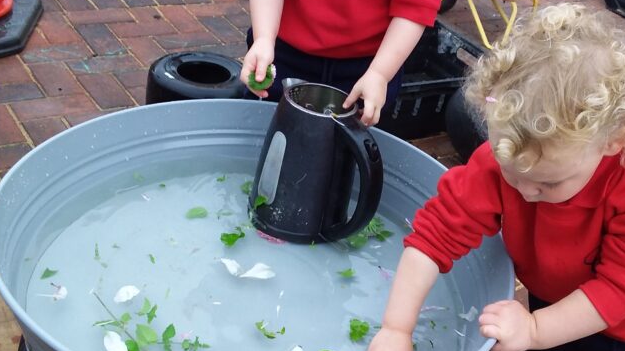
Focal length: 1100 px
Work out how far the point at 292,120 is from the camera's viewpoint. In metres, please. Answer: About 1.45m
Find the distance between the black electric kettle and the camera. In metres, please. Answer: About 1.47m
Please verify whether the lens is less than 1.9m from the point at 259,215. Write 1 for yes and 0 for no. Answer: 1
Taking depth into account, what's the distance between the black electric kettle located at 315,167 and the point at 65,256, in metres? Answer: About 0.34m
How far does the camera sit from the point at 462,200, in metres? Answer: About 1.40m
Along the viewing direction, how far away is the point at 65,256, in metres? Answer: About 1.41m
